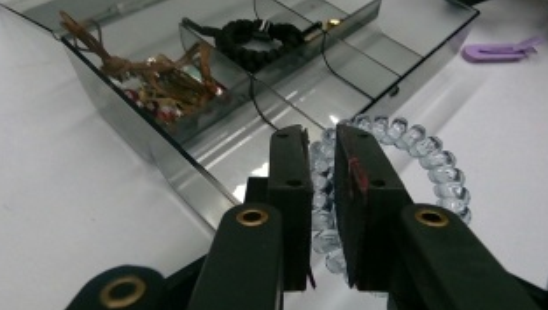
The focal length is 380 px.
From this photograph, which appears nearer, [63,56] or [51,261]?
[51,261]

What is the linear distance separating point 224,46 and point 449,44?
0.122m

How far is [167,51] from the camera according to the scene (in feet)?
0.721

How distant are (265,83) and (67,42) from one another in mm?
94

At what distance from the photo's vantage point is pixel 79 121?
0.198m

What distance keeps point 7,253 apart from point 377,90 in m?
0.199

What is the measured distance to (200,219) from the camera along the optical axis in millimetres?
171

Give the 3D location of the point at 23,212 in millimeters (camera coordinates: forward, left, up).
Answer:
(167, 108, -25)

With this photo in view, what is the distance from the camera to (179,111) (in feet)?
0.584

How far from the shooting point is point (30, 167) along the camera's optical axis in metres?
0.180

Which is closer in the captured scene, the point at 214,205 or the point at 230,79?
the point at 214,205

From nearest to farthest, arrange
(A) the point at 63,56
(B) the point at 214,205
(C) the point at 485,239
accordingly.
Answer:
1. (B) the point at 214,205
2. (C) the point at 485,239
3. (A) the point at 63,56

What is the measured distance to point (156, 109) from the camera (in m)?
0.177

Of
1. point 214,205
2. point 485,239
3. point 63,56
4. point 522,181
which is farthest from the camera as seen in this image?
point 63,56

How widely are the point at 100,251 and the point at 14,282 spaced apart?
1.24 inches

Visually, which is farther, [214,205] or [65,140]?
[65,140]

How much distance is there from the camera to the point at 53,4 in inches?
10.01

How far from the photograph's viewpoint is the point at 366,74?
23.3cm

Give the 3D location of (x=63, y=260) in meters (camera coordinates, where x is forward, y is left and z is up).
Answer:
(0.157, 0.085, -0.042)

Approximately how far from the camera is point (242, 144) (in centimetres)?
19.4

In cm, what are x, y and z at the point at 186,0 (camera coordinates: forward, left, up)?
(20.6, 4.8, 8.5)

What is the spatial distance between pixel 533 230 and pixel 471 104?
82mm

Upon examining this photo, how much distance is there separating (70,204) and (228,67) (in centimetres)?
9.9
